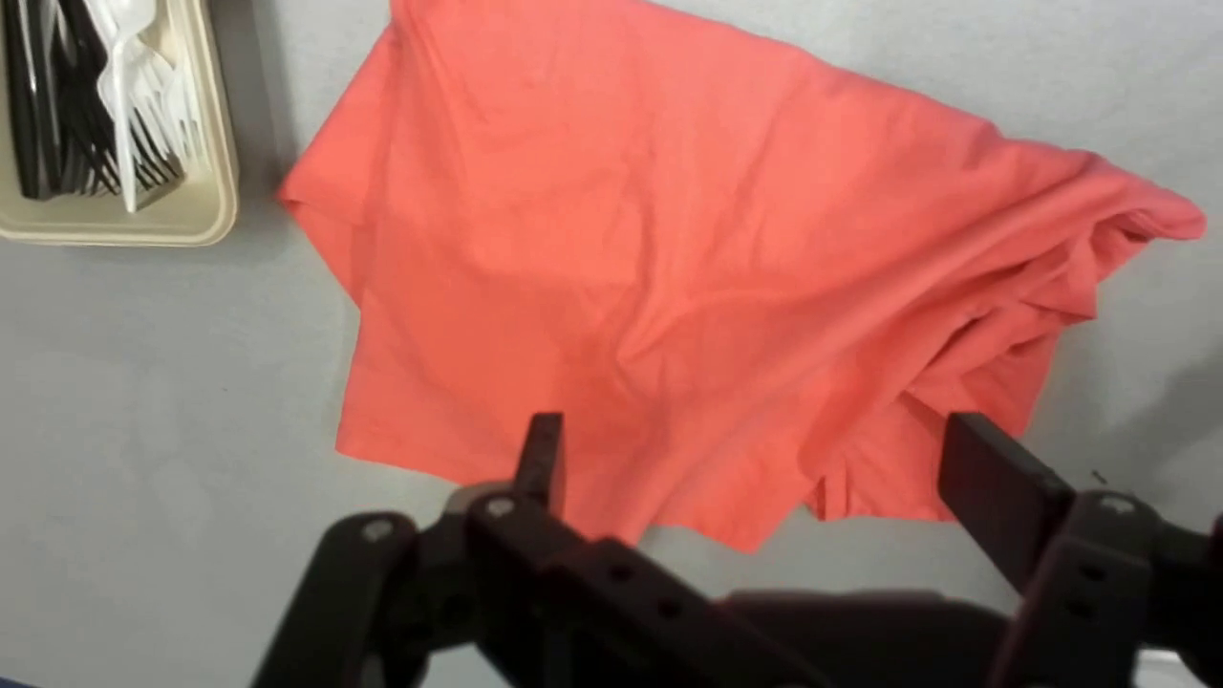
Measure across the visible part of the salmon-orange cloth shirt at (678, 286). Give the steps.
True size ~ 41.1 cm
Endpoints: (300, 161), (1033, 404)
Apparent size = sqrt((1033 - 300)**2 + (404 - 161)**2) = 772 px
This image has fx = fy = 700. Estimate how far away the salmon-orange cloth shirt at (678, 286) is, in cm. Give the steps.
Depth = focal length * true size / apparent size = 700 * 41.1 / 772 = 37.3 cm
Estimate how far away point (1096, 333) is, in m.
0.373
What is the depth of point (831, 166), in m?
0.338
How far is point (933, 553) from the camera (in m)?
0.435
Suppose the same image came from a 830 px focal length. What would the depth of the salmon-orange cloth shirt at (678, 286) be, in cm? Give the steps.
Depth = focal length * true size / apparent size = 830 * 41.1 / 772 = 44.2 cm
